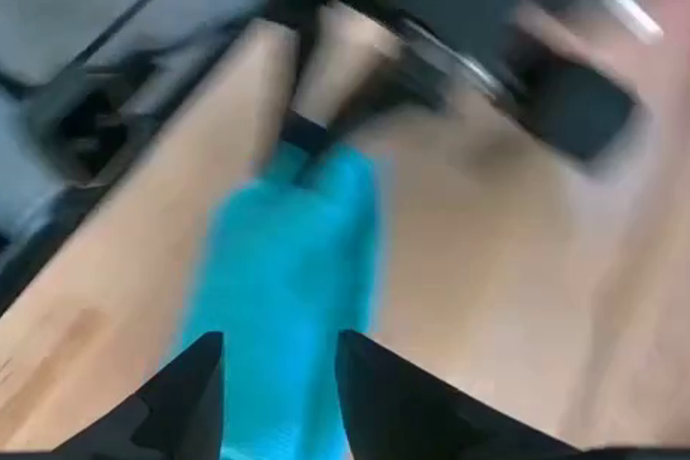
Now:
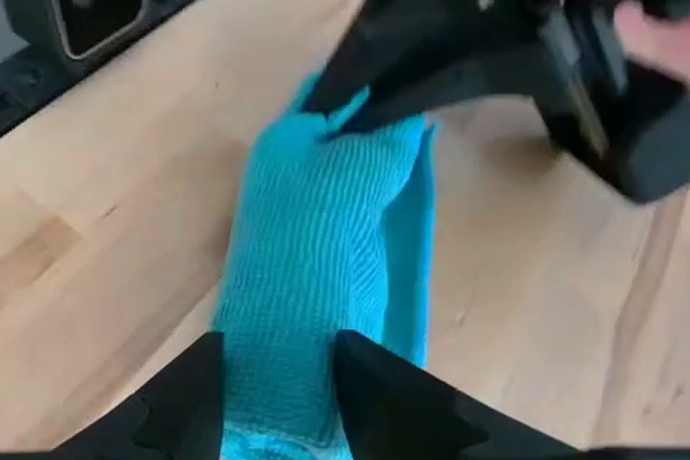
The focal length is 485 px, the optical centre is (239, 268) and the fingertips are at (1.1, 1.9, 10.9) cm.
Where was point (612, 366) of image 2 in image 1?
[593, 347]
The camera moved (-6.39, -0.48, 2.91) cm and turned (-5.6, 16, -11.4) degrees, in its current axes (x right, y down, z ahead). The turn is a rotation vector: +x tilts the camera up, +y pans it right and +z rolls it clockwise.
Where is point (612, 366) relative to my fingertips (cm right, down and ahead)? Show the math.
Match in image 1: (593, 347)
Lens distortion: small
Without the rotation = (593, 347) rotated by (5.6, -16, 11.4) degrees = (400, 337)
Shift in x = 400 - 612 = -212 px
Pixels from centre = 400 - 239 = 161 px
Depth = (focal length * move right - pixels from centre * move ahead) / shift = (485 * (-6.39) - 161 * 2.91) / (-212) = (-3099.15 - 468.51) / (-212) = -3567.66 / (-212) = 16.8 cm
Right of the camera ~ 13.1 cm
Down from the camera ~ 3.4 cm
Offset = (right, down, depth) - fingertips = (13.1, 3.4, 16.8) - (1.1, 1.9, 10.9) = (12.0, 1.5, 5.9) cm
Between the fingers? no
